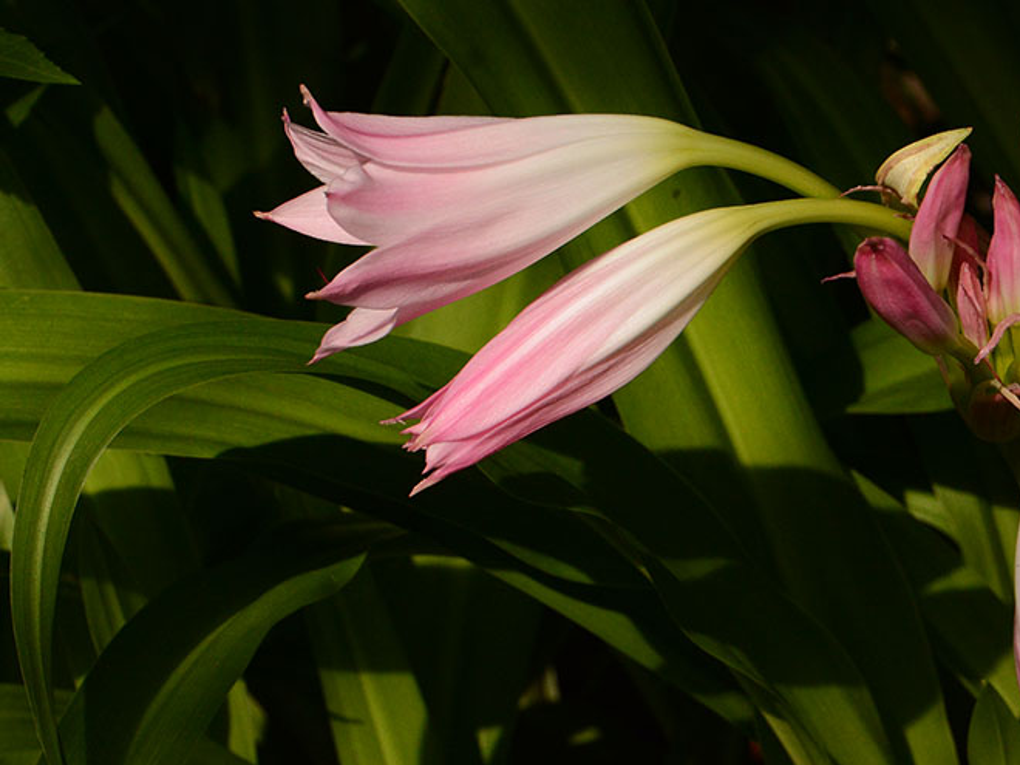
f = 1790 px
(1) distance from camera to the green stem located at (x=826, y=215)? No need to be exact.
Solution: 423 mm
